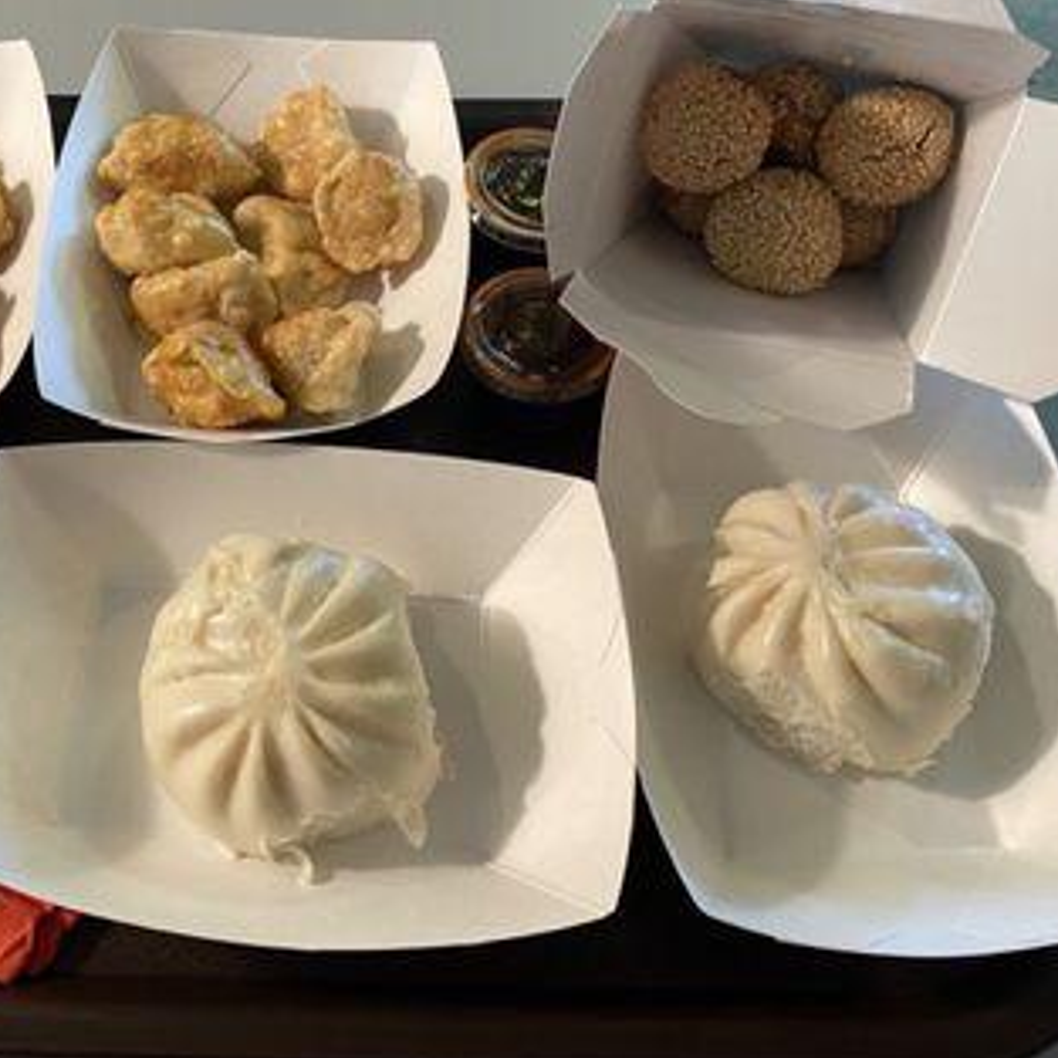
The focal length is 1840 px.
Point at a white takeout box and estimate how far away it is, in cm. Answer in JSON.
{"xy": [89, 640], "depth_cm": 51.7}
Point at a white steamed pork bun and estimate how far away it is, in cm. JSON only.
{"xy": [289, 701], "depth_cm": 46.4}
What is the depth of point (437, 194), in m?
0.604
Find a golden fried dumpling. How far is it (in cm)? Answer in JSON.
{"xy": [180, 160], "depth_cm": 60.0}
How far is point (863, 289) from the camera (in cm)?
55.2
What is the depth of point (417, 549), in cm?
51.7
